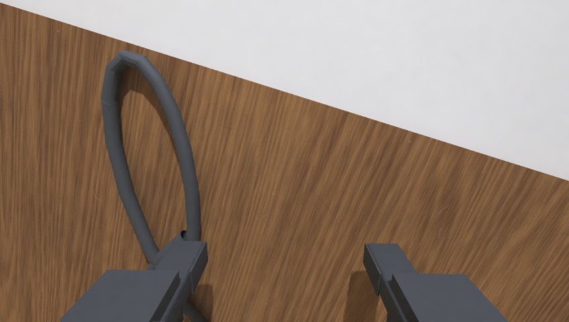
Q1. How far does the arm still need to advance before the fingertips are even with the spot at column 557, row 55?
A1. 0.5 cm.

Q2. Is the spot at column 231, row 295 leftward or rightward of the gripper?
A: left B: right
A2. A

Q3. how much further does the gripper need to advance to be level with the spot at column 231, row 295
A3. 1.7 cm.

Q4. How much should the claw move across and up or down to aim at the spot at column 557, row 55?
A: 10.1 cm to the left, 8.0 cm up B: 10.1 cm to the right, 8.0 cm down C: 10.1 cm to the right, 8.0 cm up D: 10.1 cm to the left, 8.0 cm down
A4. C

Q5. Tell me the horizontal and vertical moves to align the end effector with the spot at column 457, row 174.
A: 7.3 cm to the left, 3.3 cm up B: 7.3 cm to the left, 3.3 cm down C: 7.3 cm to the right, 3.3 cm down D: 7.3 cm to the right, 3.3 cm up
A5. D

Q6. Up or down in my own frame, to aim at the spot at column 231, row 295?
A: down B: up
A6. A

